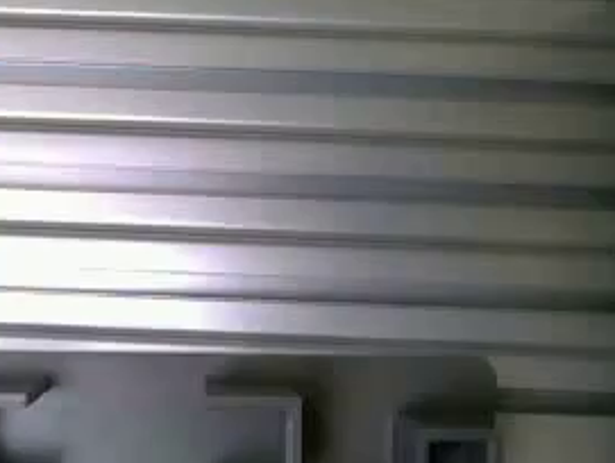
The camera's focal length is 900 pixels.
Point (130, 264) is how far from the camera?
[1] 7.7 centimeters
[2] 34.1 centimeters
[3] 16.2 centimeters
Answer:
2
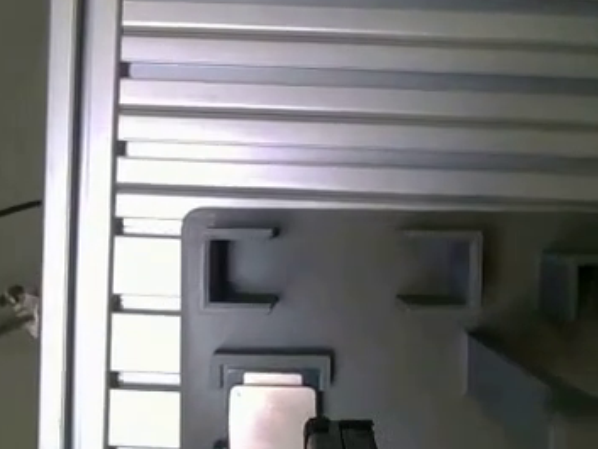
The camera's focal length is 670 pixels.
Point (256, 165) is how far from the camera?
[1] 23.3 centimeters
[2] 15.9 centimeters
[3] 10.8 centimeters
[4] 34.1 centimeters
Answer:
4
